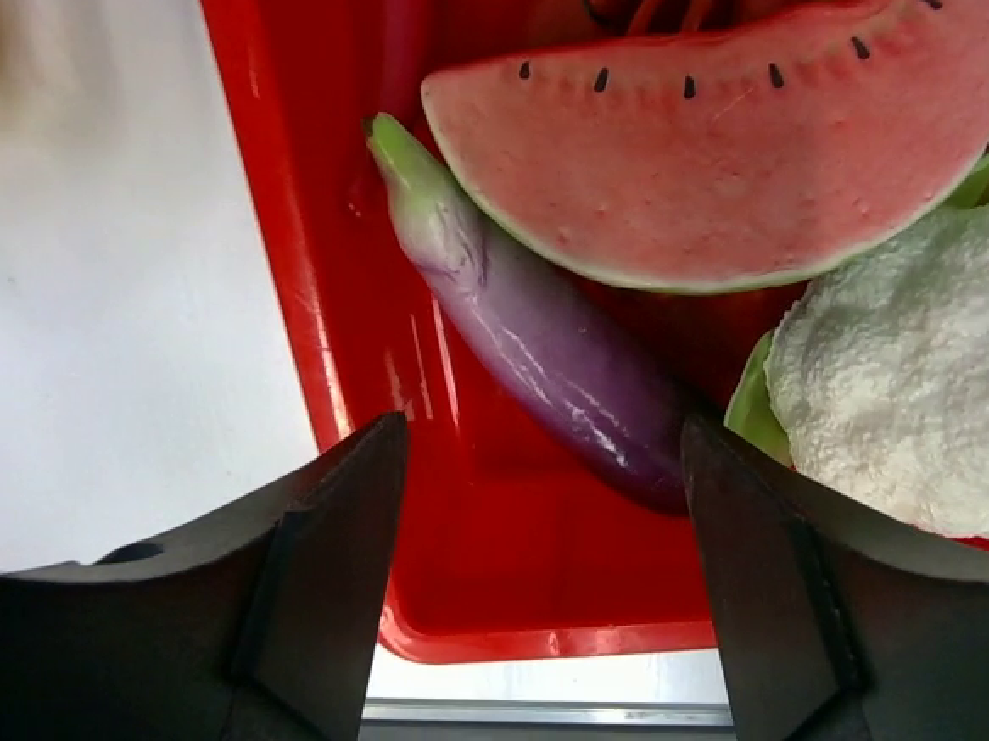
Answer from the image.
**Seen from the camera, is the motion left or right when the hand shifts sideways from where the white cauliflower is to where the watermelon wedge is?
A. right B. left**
B

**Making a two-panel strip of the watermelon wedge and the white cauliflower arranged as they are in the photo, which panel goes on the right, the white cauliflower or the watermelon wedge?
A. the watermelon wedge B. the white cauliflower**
B

